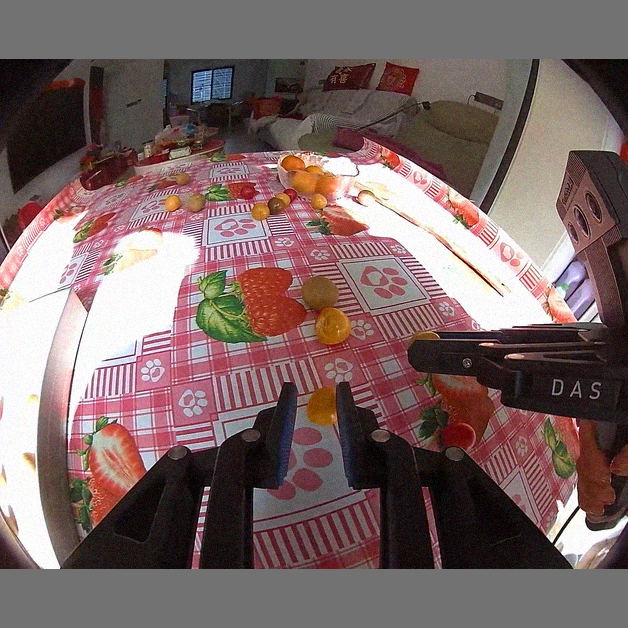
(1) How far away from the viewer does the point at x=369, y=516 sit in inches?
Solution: 4.0 inches
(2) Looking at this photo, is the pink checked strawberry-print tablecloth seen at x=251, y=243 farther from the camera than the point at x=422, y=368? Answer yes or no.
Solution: Yes
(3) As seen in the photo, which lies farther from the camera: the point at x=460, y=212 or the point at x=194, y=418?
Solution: The point at x=460, y=212
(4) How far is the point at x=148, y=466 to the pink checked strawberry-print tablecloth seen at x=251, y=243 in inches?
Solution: 8.4 inches
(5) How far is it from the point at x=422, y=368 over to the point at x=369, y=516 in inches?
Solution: 3.6 inches
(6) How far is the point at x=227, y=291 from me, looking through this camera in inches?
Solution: 7.4 inches
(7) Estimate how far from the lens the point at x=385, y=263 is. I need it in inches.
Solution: 9.3 inches
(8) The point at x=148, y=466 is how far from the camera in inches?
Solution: 3.9 inches
